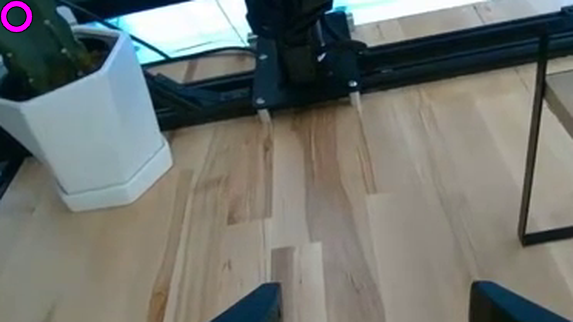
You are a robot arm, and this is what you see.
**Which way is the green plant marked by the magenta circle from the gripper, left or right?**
Left

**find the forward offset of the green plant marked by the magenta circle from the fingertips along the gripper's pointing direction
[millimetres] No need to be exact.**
330 millimetres

